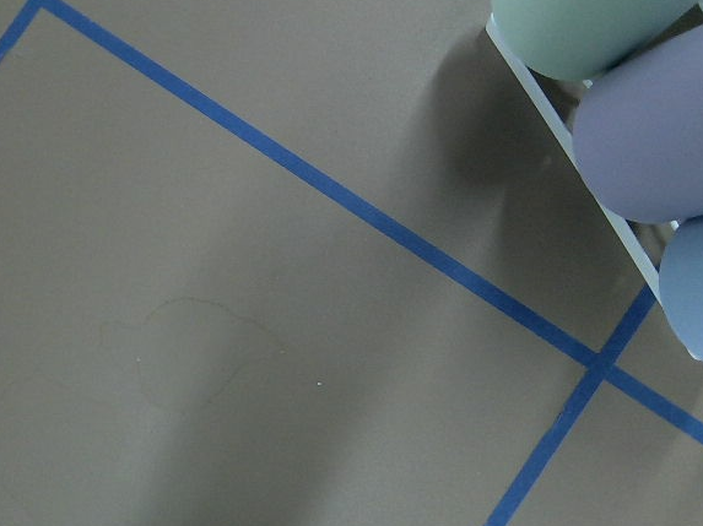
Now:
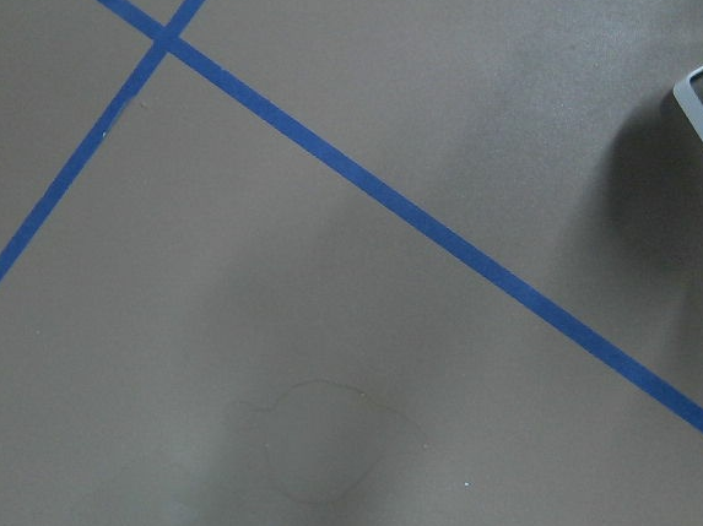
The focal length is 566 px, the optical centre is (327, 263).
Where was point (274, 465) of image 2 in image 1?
[146, 378]
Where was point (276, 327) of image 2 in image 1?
[145, 252]
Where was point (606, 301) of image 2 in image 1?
[436, 213]
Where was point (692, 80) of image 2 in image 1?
[496, 20]
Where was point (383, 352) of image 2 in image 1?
[242, 269]
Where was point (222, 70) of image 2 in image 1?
[91, 22]
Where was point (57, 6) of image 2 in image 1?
out of view
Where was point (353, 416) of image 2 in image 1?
[217, 328]
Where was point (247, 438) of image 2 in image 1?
[120, 354]
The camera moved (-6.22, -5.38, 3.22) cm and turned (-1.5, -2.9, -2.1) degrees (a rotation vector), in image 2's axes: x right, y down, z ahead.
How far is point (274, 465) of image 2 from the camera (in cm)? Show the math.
Same point in image 1: (146, 378)
Lens distortion: small
Corrected for the turn = (146, 378) rotated by (1.5, 2.9, 2.1) degrees = (174, 355)
Shift in y = 355 − 465 = -110 px
Pixels from centre = 355 − 263 = 92 px
Depth = (focal length × move down − pixels from centre × move ahead) / shift = (566 × (-5.38) − 92 × 3.22) / (-110) = (-3045.08 − 296.24) / (-110) = -3341.32 / (-110) = 30.4 cm
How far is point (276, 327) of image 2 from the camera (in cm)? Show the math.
Same point in image 1: (145, 252)
Lens distortion: small
Corrected for the turn = (145, 252) rotated by (1.5, 2.9, 2.1) degrees = (177, 231)
Shift in x = 177 − 276 = -99 px
Pixels from centre = 177 − 327 = -150 px
Depth = (focal length × move right − pixels from centre × move ahead) / shift = (566 × (-6.22) − (-150) × 3.22) / (-99) = (-3520.52 − (-483)) / (-99) = -3037.52 / (-99) = 30.7 cm
